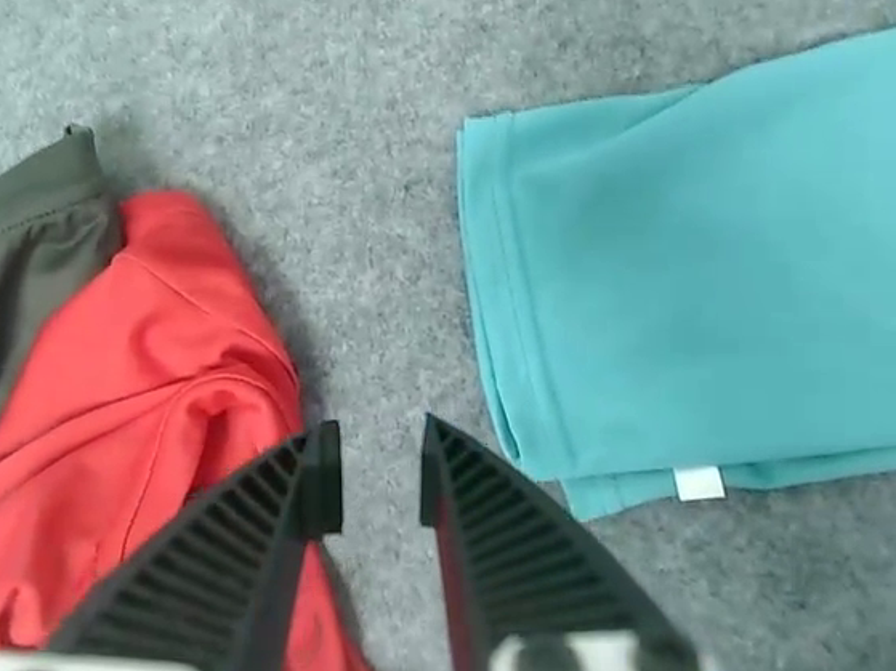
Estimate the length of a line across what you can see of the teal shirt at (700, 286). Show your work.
Physical size ≈ 14.1 cm
Edge pixels: (670, 92), (732, 486)
Size in pixels = √((732 - 670)² + (486 - 92)²) = 399 px
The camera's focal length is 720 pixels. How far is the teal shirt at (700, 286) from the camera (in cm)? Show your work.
Depth = focal length × physical size / size in pixels = 720 × 14.1 / 399 = 25.4 cm
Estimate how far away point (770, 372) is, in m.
0.244
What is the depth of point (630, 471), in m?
0.241
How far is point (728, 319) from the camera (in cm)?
25.3
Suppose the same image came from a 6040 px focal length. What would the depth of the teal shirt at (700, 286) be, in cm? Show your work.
Depth = focal length × physical size / size in pixels = 6040 × 14.1 / 399 = 213.4 cm
